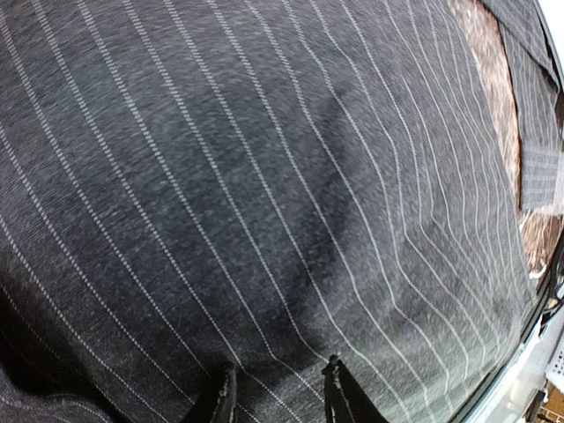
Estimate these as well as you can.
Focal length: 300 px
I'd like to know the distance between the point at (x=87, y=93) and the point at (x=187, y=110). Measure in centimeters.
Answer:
Straight line: 3.0 cm.
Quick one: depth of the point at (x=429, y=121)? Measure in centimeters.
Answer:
It's roughly 12.0 cm from the lens.
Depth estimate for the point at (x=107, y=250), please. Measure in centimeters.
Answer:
7.5 cm or so.
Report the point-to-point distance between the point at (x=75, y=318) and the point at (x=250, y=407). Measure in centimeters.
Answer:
6.8 cm
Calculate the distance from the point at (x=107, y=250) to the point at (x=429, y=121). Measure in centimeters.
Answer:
Around 13.5 cm, point to point.
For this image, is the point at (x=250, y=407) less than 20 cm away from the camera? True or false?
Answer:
True.
